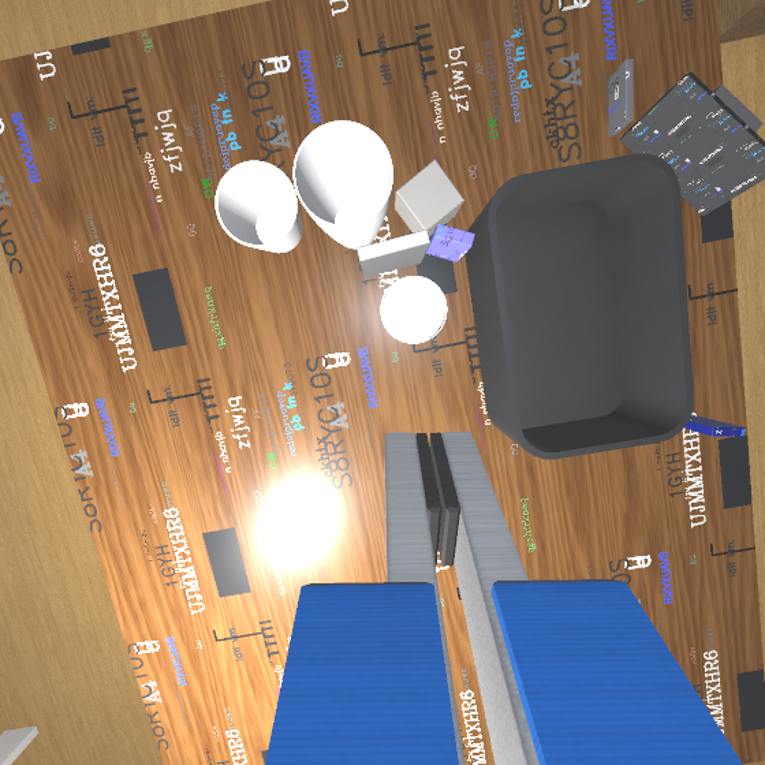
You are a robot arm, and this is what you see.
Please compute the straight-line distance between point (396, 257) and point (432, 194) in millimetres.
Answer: 86
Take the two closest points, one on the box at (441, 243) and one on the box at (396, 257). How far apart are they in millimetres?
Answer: 10
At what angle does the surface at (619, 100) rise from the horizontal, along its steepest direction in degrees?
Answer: 89
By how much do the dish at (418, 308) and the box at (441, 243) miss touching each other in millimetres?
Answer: 34
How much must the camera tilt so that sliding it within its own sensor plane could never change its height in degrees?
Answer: 7
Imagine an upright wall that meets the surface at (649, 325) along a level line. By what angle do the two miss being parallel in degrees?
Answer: 0
